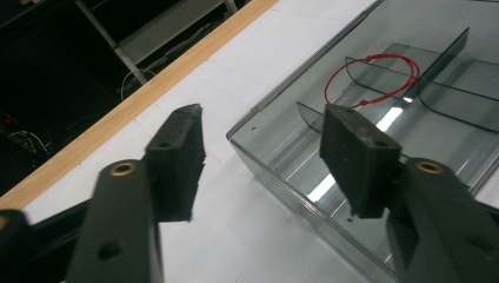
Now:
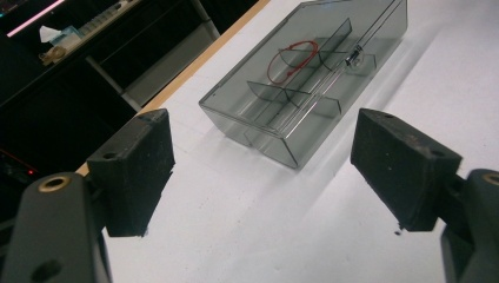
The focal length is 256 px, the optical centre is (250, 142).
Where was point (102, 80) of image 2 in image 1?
[94, 30]
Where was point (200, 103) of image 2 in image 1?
[229, 135]
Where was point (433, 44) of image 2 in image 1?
out of view
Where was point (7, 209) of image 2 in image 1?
out of view
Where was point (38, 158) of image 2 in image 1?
[17, 107]
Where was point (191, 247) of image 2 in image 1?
out of view
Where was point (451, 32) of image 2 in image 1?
out of view
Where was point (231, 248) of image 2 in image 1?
out of view
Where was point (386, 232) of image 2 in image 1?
out of view
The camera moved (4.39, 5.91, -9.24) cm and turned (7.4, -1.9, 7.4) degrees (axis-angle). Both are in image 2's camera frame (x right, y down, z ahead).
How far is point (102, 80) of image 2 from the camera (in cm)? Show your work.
Same point in image 1: (94, 30)
Lens distortion: small
Corrected for the turn = (94, 30) rotated by (-7.4, 1.9, -7.4) degrees = (101, 88)
Disparity in y = 88 - 80 = 8 px, too small to triangulate
Estimated depth ≈ 146.1 cm
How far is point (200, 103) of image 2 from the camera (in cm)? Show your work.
Same point in image 1: (229, 135)
Lens distortion: small
Corrected for the turn = (229, 135) rotated by (-7.4, 1.9, -7.4) degrees = (239, 170)
Disparity in y = 170 - 103 = 67 px
Pixels from centre = 170 - 142 = 28 px
Depth = (focal length * move down - pixels from centre * move ahead) / disparity = (256 * 5.91 - 28 * (-9.24)) / 67 = (1512.96 - (-258.72)) / 67 = 1771.68 / 67 = 26.4 cm
